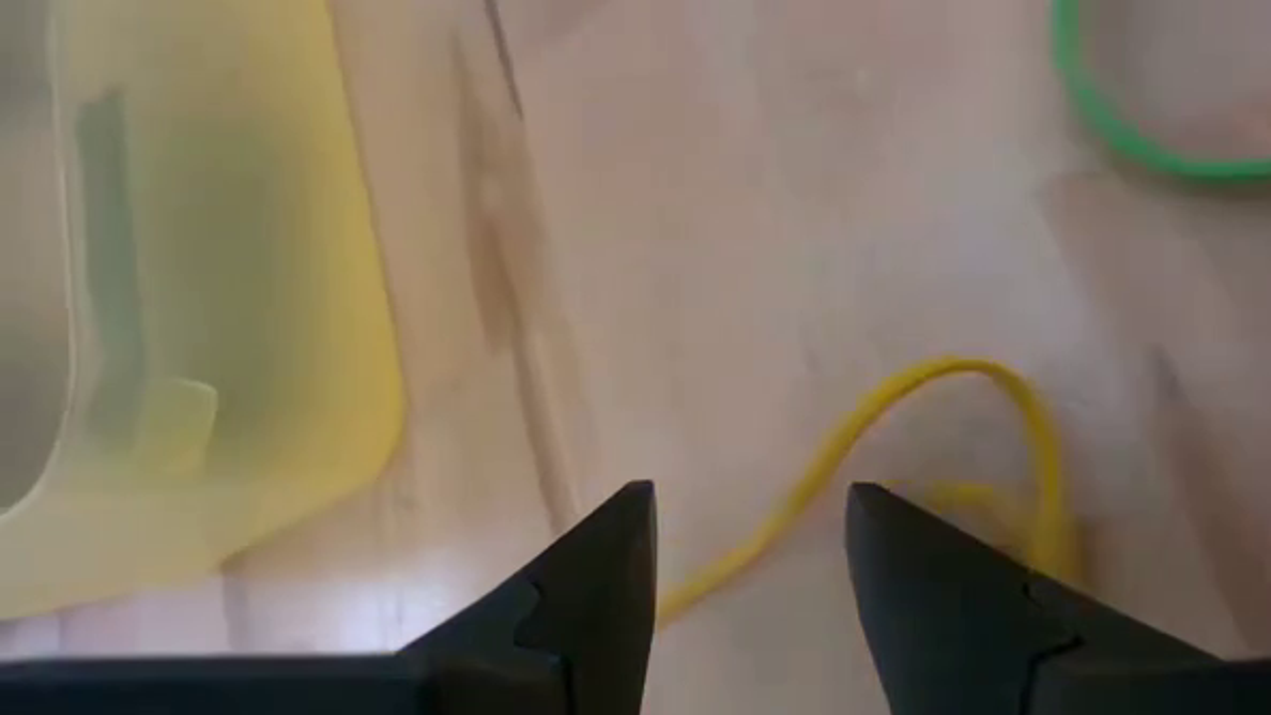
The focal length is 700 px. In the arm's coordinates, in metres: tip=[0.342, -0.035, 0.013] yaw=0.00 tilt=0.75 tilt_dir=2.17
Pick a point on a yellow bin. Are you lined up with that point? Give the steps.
Yellow bin: pixel (202, 394)
Going straight down, the gripper lands at: (777, 516)
Gap right in the picture ≈ -0.085 m
Gap up in the picture ≈ 0.020 m
Picture right, in the arm's axes = (cos(yaw), sin(yaw)) = (cos(0.00), sin(0.00)) = (1.000, 0.000)
Picture up, in the arm's axes = (-sin(yaw), cos(yaw)) = (0.000, 1.000)
Move = gap right × picture right + gap up × picture up = -0.085 × (1.000, 0.000) + 0.020 × (0.000, 1.000) = (-0.085, 0.020) m
New position = tip + move = (0.342, -0.035) + (-0.085, 0.020) = (0.257, -0.015) m
Length of the move = √((-0.085)² + 0.020²) = 0.087 m
Lined up (within 0.02 m)? 0.087 ≥ 0.02, so no
